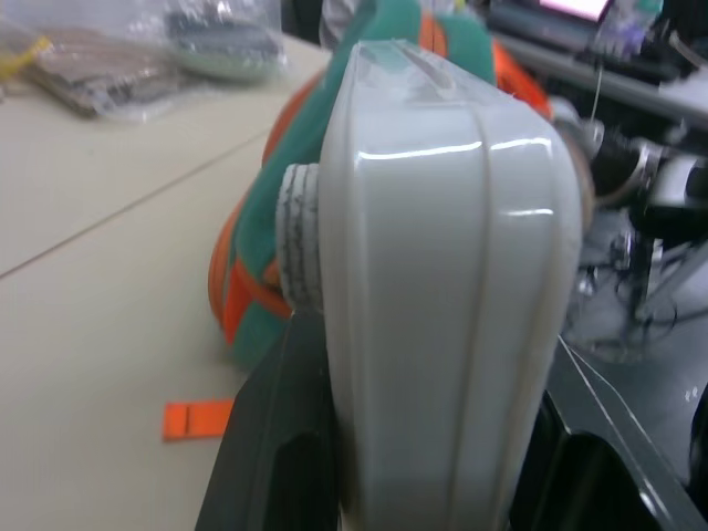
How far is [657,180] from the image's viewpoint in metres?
0.389

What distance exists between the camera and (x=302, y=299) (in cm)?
6.3

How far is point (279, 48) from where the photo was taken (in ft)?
2.020

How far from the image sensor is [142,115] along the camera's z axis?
477mm

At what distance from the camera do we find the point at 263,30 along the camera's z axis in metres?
0.590

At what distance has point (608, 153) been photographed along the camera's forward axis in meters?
0.392

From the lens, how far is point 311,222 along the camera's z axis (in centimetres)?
6.2

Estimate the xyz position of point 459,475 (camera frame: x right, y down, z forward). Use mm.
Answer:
(14, 28, 58)

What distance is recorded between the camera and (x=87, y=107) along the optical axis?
0.470m

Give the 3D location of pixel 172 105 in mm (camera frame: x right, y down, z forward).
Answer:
(-212, -188, 503)

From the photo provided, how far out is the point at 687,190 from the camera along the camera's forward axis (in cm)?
37.7

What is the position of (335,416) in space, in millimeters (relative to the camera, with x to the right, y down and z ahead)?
(-3, 21, 61)
